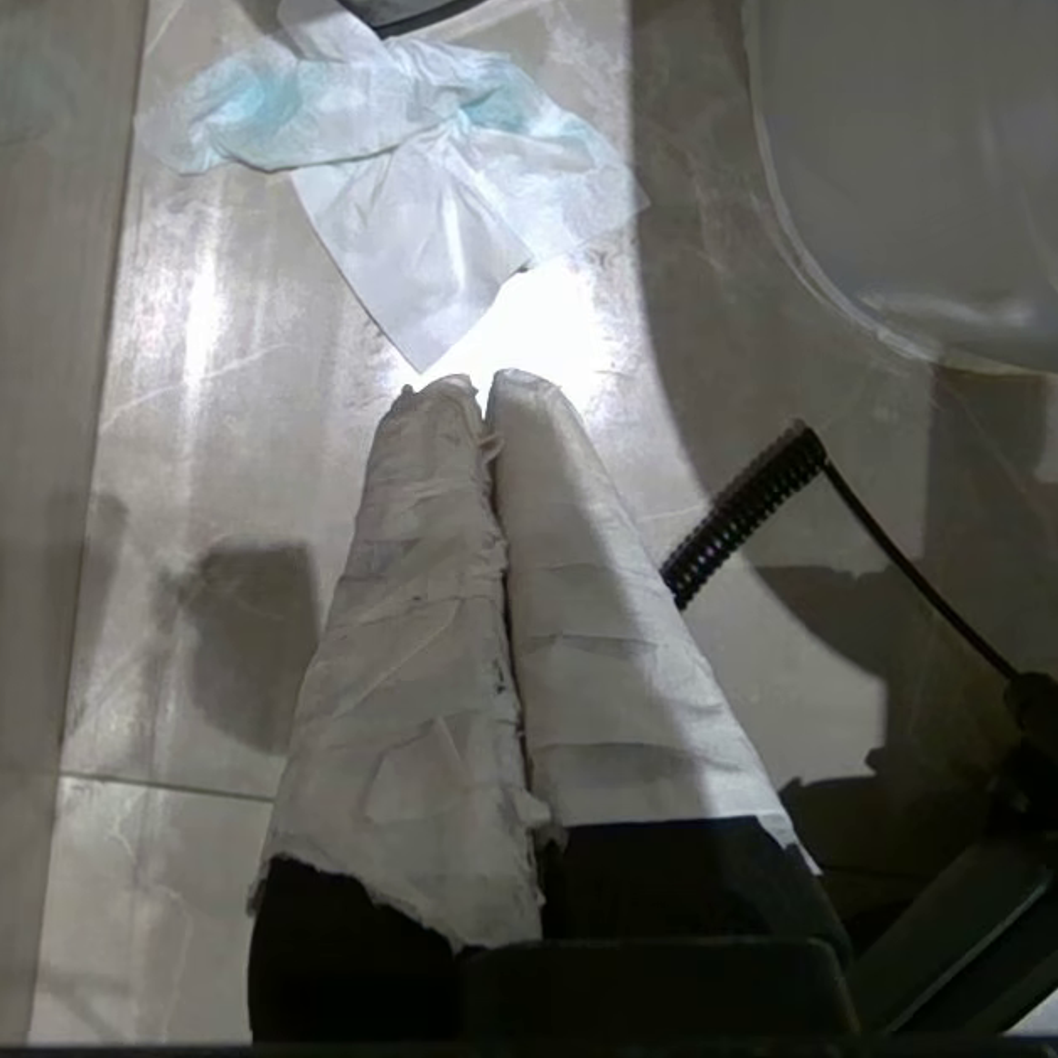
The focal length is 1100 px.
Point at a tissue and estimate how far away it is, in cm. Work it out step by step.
Location: (460, 184)
Opposite edges: (324, 245), (484, 51)
Span in the image = sqrt((484 - 324)^2 + (245 - 51)^2) = 251 px
Actual span ≈ 13.9 cm
Distance = focal length * actual span / span in the image = 1100 * 13.9 / 251 = 60.9 cm
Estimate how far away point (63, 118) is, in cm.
50.6
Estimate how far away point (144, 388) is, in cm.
61.0
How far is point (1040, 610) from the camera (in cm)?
61.2
